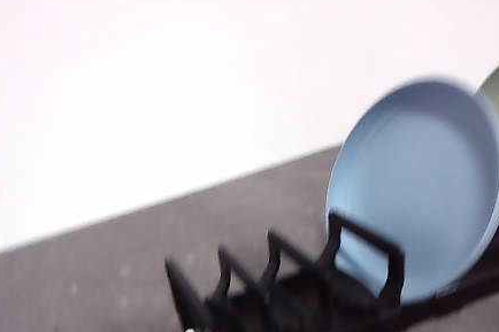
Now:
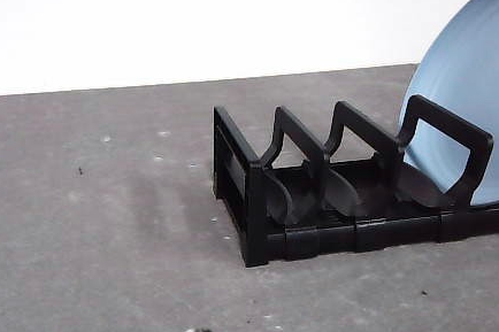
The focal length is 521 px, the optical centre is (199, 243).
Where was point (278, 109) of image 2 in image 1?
[221, 250]
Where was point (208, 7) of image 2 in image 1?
[142, 142]
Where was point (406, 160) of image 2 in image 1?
[339, 266]
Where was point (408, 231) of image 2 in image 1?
out of view
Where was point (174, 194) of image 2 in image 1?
out of view
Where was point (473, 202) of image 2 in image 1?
[403, 300]
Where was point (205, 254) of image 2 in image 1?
out of view
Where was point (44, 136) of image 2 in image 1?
[16, 298]
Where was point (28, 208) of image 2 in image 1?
out of view
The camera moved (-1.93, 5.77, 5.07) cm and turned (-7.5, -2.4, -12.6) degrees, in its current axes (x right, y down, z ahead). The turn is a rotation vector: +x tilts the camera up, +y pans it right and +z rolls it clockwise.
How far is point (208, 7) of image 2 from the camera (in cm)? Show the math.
In image 1: (142, 142)
Lens distortion: small
With the camera's turn undone = (142, 142) rotated by (7.5, 2.4, 12.6) degrees = (194, 62)
Disparity in y = 62 - 7 = 55 px
Pixels from centre = 62 - 243 = -181 px
Depth = (focal length * move down - pixels from centre * move ahead) / disparity = (521 * 5.77 - (-181) * 5.07) / 55 = (3006.17 - (-917.67)) / 55 = 3923.84 / 55 = 71.3 cm
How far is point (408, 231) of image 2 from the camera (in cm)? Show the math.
In image 1: out of view, so can't triangulate
Depth by eye ≈ 38.4 cm
